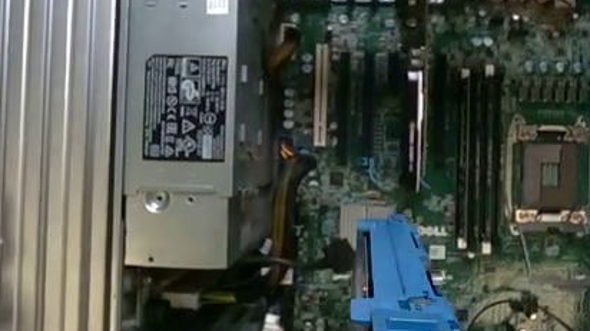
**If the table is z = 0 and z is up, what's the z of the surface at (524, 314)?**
The surface at (524, 314) is 19 mm above the table.

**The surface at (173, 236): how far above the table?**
The surface at (173, 236) is 167 mm above the table.

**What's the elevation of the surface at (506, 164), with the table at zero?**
Relative to the table, the height of the surface at (506, 164) is 18 mm.

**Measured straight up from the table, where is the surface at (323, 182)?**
Measured up from the table, the surface at (323, 182) is at 18 mm.

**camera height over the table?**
The camera is 507 mm above the table.

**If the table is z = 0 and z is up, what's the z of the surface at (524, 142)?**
The surface at (524, 142) is 19 mm above the table.

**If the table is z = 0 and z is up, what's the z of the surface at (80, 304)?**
The surface at (80, 304) is 0 mm above the table.

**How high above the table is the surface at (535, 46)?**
The surface at (535, 46) is 17 mm above the table.

